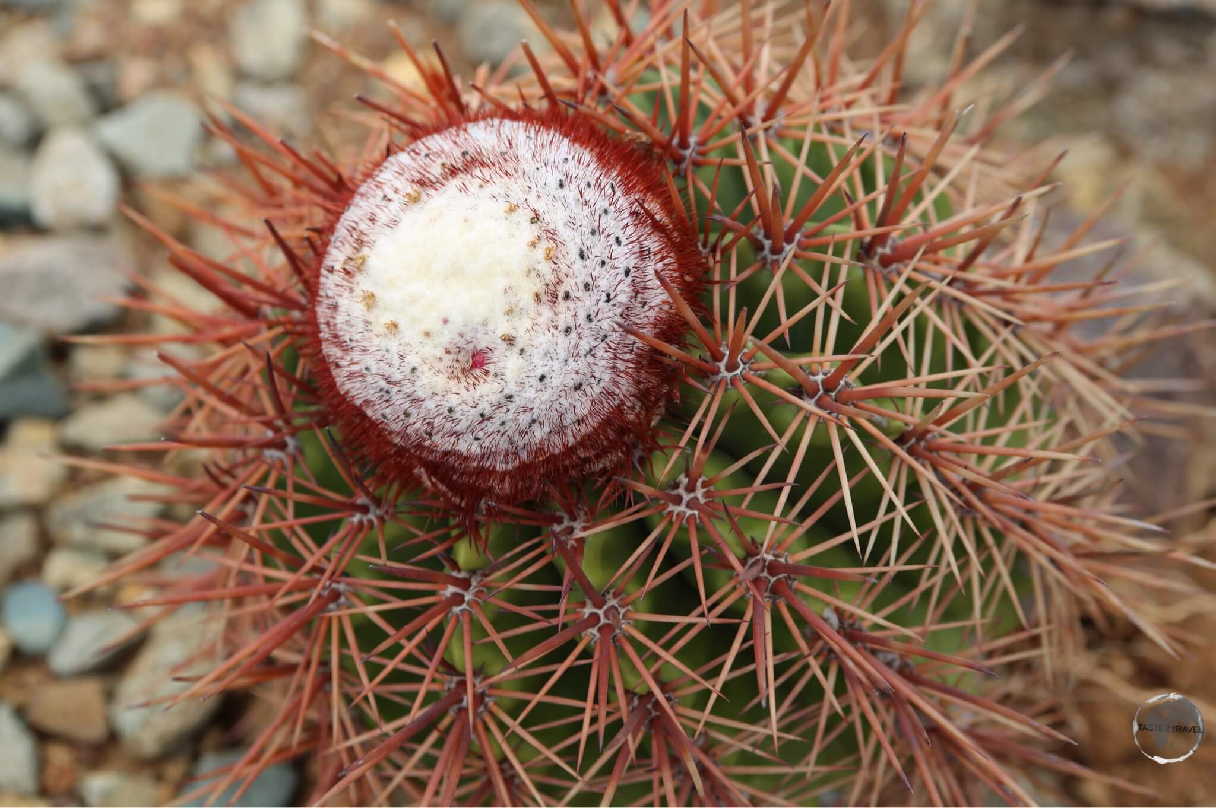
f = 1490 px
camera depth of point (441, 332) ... 12.4 inches.
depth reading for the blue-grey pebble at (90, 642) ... 19.2 inches.
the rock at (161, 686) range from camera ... 18.8 inches.
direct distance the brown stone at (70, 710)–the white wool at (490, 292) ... 9.9 inches.
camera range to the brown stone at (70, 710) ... 18.8 inches.
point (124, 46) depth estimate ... 24.1 inches.
